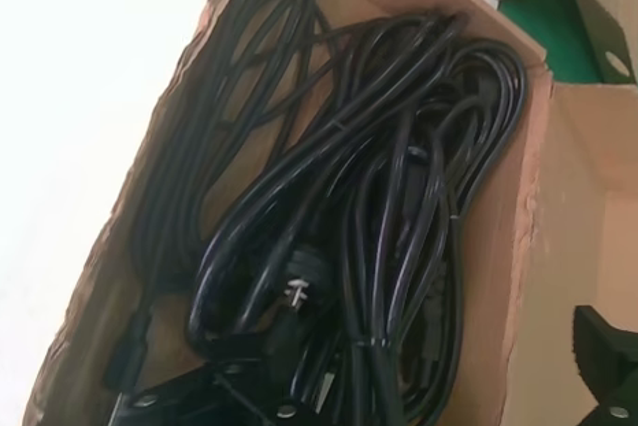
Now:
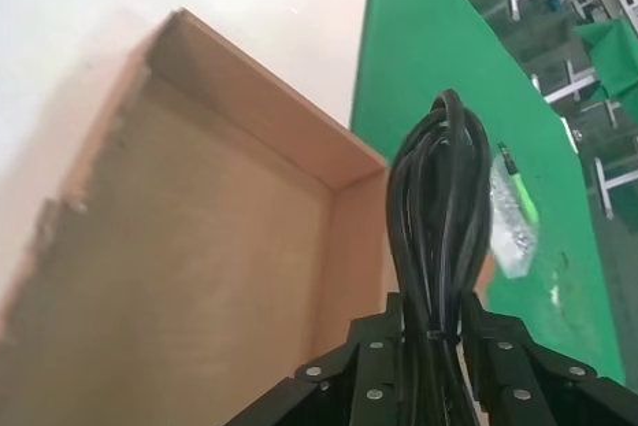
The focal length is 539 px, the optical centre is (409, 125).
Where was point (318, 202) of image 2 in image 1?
out of view
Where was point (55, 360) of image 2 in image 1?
out of view
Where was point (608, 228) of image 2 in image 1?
out of view
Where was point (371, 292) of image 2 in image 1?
out of view
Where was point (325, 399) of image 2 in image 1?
on the gripper
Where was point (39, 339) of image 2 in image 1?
out of view
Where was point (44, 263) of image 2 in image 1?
out of view
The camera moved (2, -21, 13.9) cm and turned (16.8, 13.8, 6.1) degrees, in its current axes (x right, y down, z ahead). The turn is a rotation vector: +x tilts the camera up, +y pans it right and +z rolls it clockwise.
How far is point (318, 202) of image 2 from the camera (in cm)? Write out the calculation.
In image 1: out of view, so can't triangulate
Depth ~ 39.1 cm
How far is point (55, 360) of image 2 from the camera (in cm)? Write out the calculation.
In image 1: out of view, so can't triangulate
Depth ~ 22.3 cm
